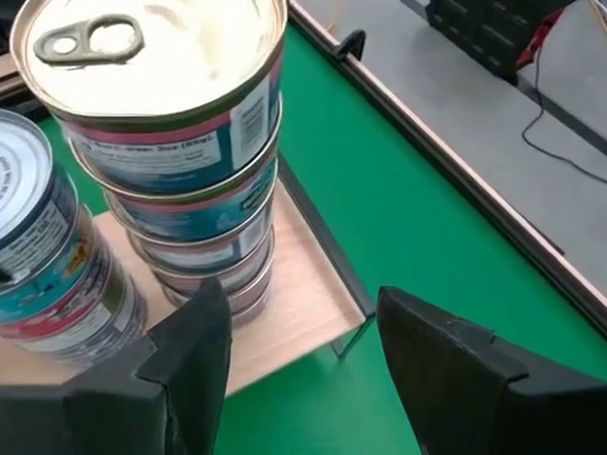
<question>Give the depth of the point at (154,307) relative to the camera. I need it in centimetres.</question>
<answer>Around 33.1 centimetres.</answer>
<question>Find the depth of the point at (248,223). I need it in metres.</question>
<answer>Around 0.190 metres.</answer>
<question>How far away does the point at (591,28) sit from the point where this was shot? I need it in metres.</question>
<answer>Around 2.295 metres.</answer>
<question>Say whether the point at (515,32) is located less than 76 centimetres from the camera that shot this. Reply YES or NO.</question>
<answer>NO.</answer>
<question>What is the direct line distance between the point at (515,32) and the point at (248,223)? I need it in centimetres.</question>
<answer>Around 209.8 centimetres.</answer>
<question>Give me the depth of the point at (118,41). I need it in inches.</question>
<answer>Around 5.0 inches.</answer>
